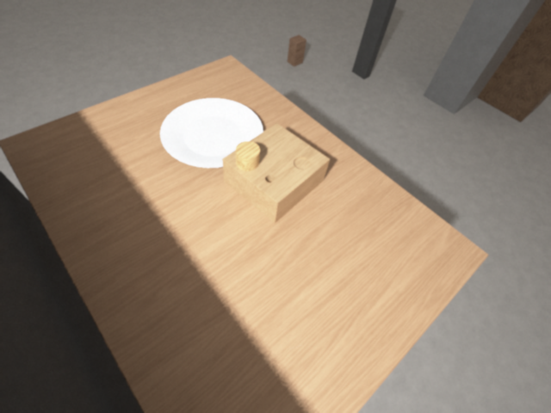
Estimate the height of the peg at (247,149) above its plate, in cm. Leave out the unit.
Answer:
3.9
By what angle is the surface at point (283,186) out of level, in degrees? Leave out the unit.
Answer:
0
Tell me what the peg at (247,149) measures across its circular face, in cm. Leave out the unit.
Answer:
5.2
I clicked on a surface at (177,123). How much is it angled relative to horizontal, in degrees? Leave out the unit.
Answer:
20
